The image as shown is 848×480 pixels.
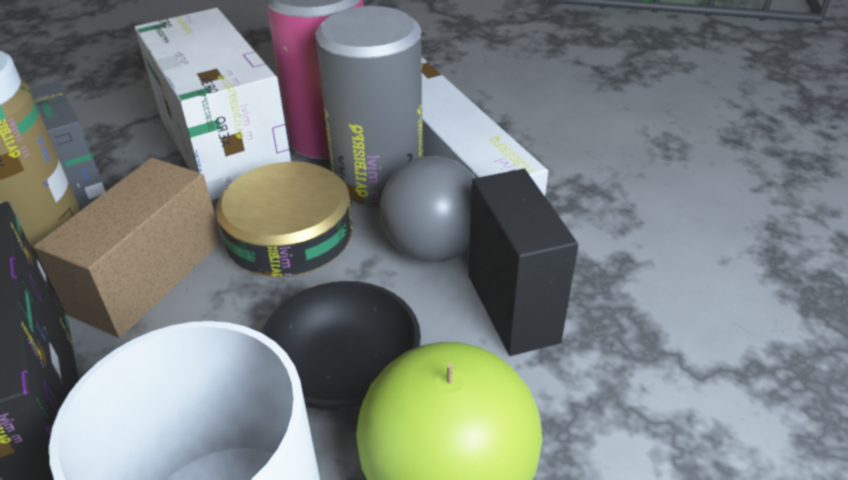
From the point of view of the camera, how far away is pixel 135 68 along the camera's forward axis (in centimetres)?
66.8

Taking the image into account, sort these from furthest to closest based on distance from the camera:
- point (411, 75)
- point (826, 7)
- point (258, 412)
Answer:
point (826, 7), point (411, 75), point (258, 412)

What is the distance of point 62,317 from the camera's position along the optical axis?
0.415 metres

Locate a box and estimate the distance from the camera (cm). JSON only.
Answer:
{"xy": [214, 96], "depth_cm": 47.3}

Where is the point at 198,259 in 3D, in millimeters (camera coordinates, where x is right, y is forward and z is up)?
(-146, 467, -13)

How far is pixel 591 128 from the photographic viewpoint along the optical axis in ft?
1.913

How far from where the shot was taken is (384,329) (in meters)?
0.415

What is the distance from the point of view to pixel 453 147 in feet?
1.622

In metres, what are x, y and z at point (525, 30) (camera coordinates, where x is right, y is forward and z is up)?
(0.100, 0.717, 0.207)

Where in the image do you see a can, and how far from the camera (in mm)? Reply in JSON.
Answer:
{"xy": [371, 96], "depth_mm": 448}

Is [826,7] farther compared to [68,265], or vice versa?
[826,7]

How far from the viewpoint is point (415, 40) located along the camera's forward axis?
1.457 ft

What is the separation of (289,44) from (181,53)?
0.276 ft

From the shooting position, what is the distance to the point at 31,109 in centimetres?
39.7

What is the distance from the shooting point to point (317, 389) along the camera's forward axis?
1.275 feet

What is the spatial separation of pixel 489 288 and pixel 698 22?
0.460 meters

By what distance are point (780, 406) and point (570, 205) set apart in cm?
19.0

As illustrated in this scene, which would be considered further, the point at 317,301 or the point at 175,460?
the point at 317,301

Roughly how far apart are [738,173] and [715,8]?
27.2cm
